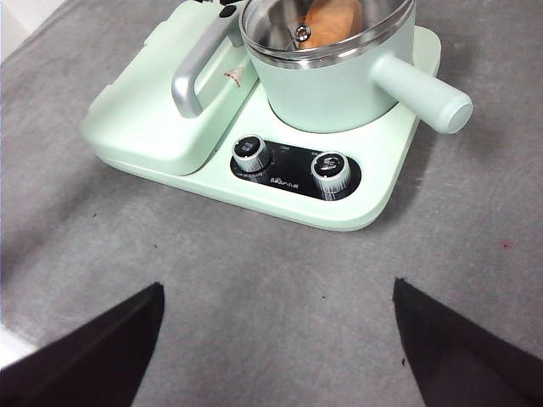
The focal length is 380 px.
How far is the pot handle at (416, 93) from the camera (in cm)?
30.2
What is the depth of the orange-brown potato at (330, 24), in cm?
34.6
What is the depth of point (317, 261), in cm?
36.8
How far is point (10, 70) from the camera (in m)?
0.750
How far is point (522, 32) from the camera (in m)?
0.449
